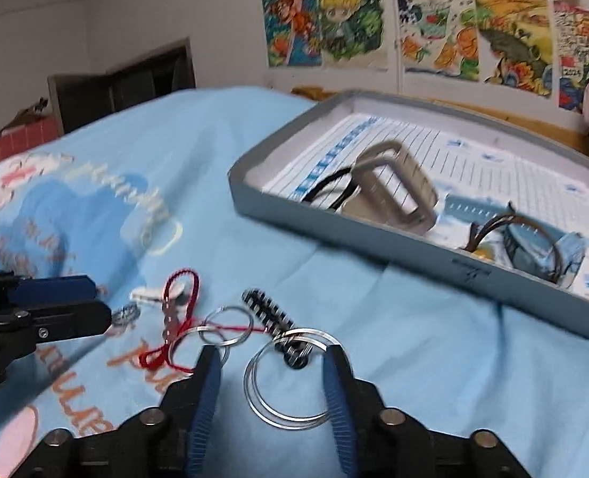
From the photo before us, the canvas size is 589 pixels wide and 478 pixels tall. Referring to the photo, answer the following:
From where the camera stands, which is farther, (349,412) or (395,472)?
(349,412)

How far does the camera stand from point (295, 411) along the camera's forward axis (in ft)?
0.376

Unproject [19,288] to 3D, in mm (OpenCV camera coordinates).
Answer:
(-145, 23, 127)

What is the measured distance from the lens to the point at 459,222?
0.721 ft

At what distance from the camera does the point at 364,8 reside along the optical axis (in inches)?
35.94

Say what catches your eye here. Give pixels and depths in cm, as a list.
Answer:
- grey box tray (468, 275): 16.4 cm

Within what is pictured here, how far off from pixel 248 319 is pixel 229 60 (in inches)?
57.11

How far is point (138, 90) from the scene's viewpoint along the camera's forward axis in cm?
180.0

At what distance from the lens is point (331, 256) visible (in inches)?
8.38

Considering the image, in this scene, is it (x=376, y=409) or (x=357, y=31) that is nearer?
(x=376, y=409)

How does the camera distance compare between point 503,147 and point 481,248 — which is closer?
point 481,248

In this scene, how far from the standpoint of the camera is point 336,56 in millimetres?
1057

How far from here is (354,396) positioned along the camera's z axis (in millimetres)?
87

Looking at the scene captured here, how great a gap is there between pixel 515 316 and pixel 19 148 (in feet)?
7.342

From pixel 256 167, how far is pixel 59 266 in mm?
176

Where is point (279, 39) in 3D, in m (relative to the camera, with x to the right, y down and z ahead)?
(-0.043, -0.803, 1.137)

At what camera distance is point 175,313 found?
0.539ft

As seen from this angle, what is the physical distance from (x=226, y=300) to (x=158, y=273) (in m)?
0.061
